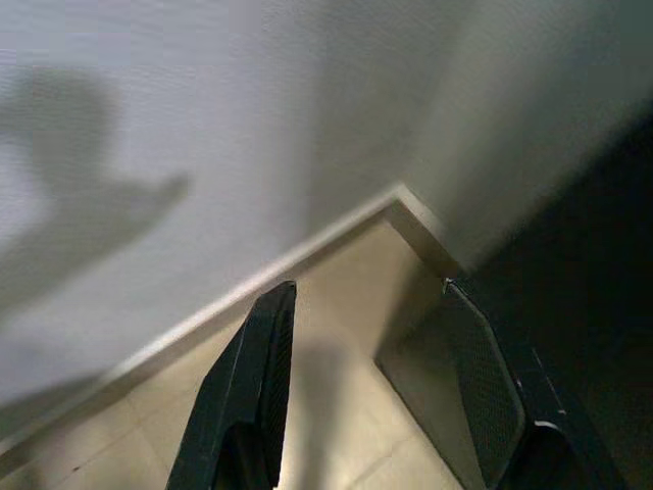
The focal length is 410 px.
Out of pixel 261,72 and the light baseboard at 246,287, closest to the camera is pixel 261,72.
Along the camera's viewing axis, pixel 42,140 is 11.0 in out.
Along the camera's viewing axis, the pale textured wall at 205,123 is 14.1 in out.
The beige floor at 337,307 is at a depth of 32.4 in.
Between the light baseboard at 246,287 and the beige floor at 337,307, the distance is 7.4 in.
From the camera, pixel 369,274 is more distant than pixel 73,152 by 21.7 in.
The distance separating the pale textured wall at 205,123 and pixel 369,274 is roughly 22.0 in.
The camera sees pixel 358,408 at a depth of 30.2 in.
